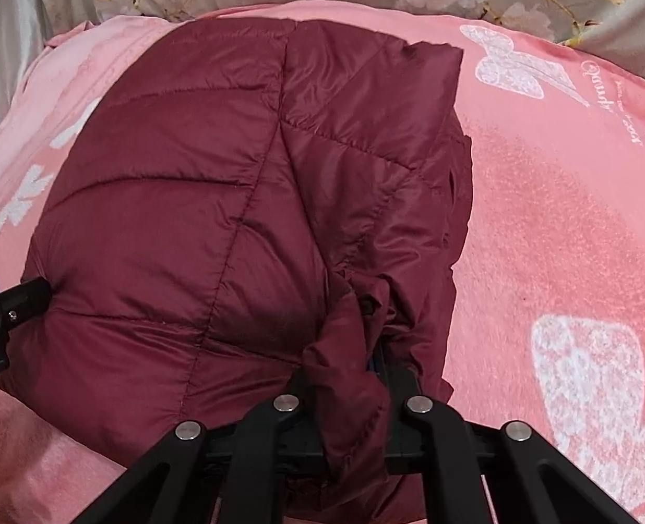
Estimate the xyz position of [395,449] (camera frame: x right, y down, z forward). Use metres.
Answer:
(0.016, 0.043, 0.063)

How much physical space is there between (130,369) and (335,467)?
0.080 meters

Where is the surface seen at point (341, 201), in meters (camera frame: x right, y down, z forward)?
(0.007, -0.021, 0.112)

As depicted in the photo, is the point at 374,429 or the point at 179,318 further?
the point at 179,318

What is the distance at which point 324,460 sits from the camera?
64 millimetres

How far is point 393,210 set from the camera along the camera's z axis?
0.109 metres

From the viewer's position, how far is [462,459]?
52 millimetres

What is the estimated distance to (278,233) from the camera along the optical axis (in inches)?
4.42

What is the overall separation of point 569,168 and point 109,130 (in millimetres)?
366

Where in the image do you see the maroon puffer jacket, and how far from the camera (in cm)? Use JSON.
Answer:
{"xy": [229, 211], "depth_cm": 11.2}

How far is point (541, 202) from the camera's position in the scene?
0.694 ft

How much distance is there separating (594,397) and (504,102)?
0.326 metres

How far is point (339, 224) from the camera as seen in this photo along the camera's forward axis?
11.2 cm

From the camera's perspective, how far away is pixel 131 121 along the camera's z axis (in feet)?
0.407

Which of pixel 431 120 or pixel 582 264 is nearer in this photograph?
pixel 431 120

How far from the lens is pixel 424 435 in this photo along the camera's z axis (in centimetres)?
6.5

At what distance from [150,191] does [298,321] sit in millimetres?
77

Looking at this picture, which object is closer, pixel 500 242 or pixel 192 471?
pixel 192 471
